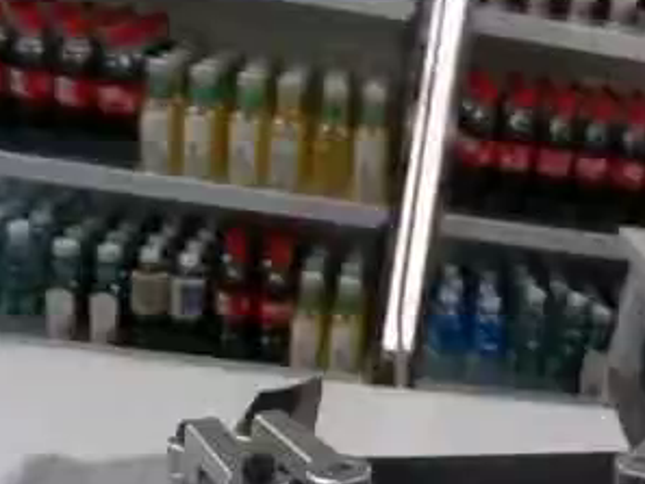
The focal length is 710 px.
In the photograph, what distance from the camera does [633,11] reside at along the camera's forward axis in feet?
3.776

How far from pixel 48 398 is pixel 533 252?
1130 millimetres

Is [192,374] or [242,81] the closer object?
[192,374]

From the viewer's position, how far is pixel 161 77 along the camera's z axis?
123.2cm

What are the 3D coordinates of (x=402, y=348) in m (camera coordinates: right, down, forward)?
(0.142, 0.184, 1.231)

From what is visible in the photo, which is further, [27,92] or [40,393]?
[27,92]

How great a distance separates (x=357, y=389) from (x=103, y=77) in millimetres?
880

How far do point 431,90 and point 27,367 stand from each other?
69.4 centimetres

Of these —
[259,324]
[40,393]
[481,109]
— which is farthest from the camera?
[259,324]

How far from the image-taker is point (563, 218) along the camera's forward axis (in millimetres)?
1241

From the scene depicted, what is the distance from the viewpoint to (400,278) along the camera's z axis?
3.870 ft

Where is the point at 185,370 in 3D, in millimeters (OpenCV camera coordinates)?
(-96, 92, 538)

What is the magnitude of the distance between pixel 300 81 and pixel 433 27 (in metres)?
0.296

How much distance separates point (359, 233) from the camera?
1446 millimetres

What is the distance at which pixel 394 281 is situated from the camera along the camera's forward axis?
118.2cm

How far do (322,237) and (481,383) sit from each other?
1.377ft

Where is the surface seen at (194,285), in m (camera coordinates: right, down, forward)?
(-0.217, 0.076, 1.307)

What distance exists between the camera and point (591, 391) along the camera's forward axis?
1.302 meters

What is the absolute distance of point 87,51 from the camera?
1234 millimetres

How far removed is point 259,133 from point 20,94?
0.382 metres

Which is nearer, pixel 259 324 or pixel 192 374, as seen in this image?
pixel 192 374

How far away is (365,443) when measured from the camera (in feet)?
1.539

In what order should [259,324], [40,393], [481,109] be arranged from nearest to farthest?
[40,393] → [481,109] → [259,324]
